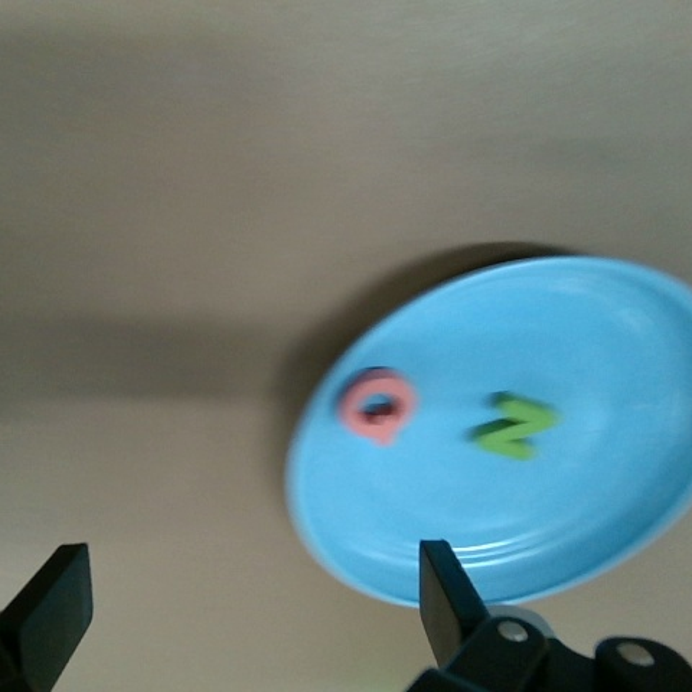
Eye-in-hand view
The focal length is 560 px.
[request] lateral delta fingertips to the blue plate @ x=635, y=532
Report lengths in cm.
[reply] 18.6 right
[request] What's the approach-axis offset to the blue plate @ x=635, y=532 from the fingertips? Report lengths in cm. Just the number.
[reply] 11.0
